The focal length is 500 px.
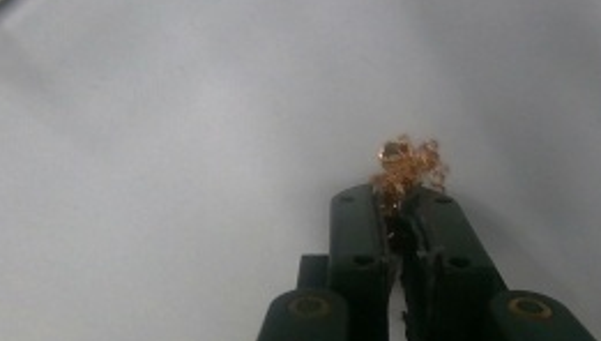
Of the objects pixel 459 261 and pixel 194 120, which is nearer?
pixel 459 261

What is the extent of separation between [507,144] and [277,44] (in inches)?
2.13

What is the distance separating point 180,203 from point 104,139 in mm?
21

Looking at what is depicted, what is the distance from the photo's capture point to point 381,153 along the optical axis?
10.8 centimetres

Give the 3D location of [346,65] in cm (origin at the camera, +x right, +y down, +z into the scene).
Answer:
(1.0, -2.2, 10.8)

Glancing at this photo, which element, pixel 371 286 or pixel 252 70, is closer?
pixel 371 286

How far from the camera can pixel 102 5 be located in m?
0.111

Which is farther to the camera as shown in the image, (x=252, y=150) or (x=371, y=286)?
(x=252, y=150)

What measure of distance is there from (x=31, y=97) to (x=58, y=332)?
0.055 m

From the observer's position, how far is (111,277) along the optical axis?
11.8 cm

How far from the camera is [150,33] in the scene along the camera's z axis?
11.1 cm

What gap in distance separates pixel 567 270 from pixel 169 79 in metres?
0.099

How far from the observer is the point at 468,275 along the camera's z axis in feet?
0.236

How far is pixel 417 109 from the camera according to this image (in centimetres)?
10.8

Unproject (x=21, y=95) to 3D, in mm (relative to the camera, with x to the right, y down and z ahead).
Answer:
(-60, -16, 114)

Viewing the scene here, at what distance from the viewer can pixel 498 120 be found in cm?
10.7

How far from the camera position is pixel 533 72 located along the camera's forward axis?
10.5 cm

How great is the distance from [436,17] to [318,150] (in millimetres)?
37

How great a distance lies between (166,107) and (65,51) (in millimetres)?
24

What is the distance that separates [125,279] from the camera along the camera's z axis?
0.118 m

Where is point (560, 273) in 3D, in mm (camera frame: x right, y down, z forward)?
(60, 24, 110)
